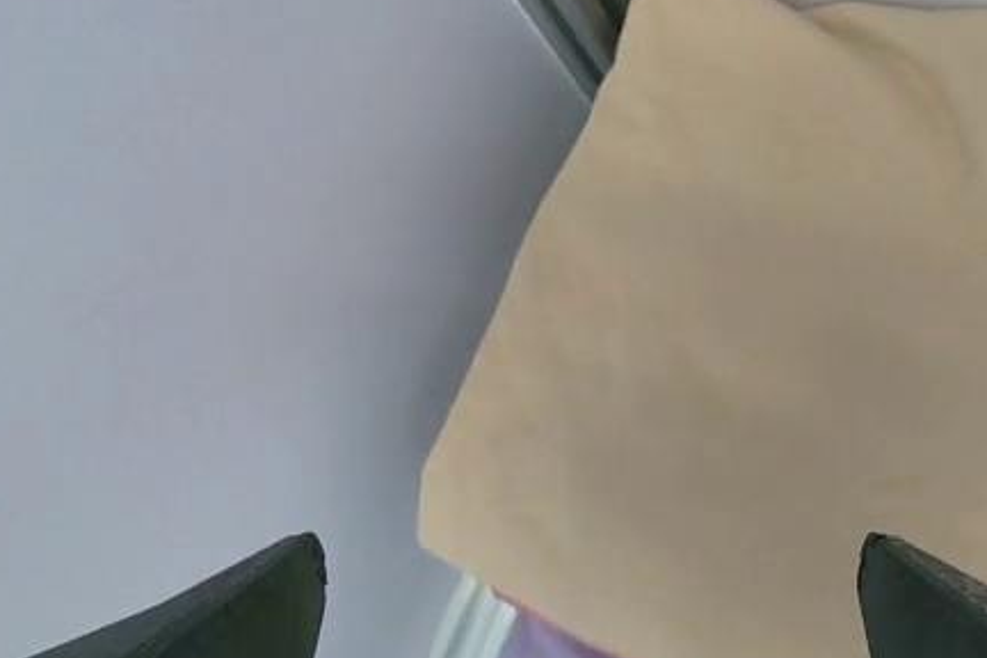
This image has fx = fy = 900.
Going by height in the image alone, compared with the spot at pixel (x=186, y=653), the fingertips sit higher.
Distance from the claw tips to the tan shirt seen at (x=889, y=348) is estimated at 182 millimetres.
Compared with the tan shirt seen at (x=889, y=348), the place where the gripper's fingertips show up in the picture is lower.
